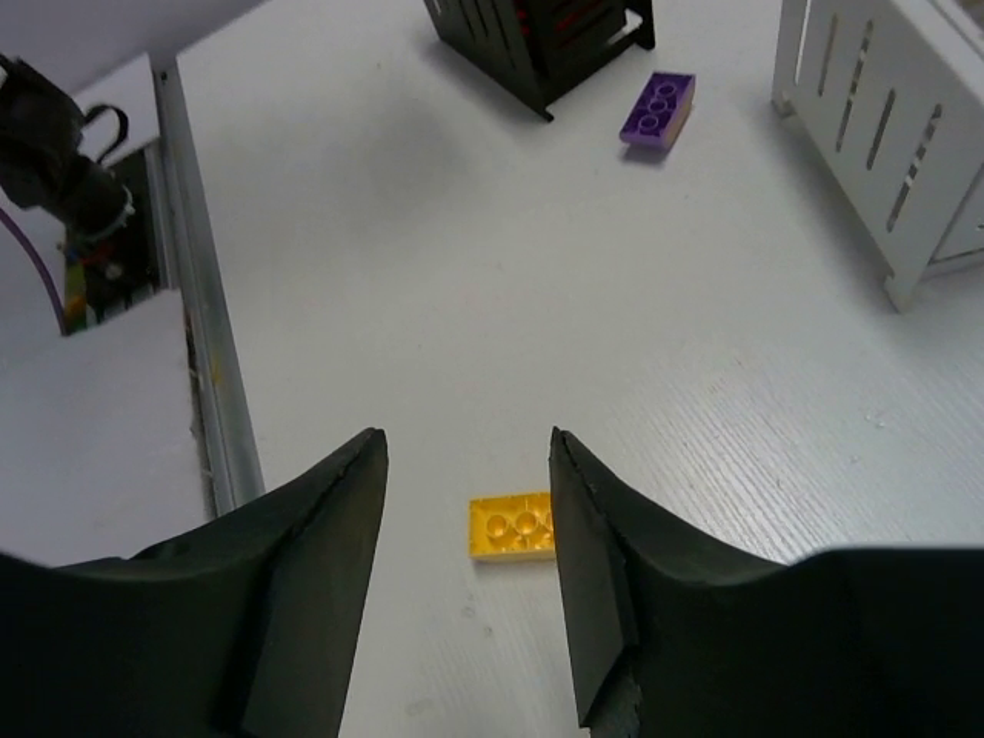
### When listing objects in order starting from the image's right edge, does the purple lego located at (661, 111) come after or before the gripper?
(A) after
(B) before
B

### On a round trip from its current spot to the purple lego located at (661, 111) and back, does the gripper's outbound leg head left in the camera view?
(A) yes
(B) no
B

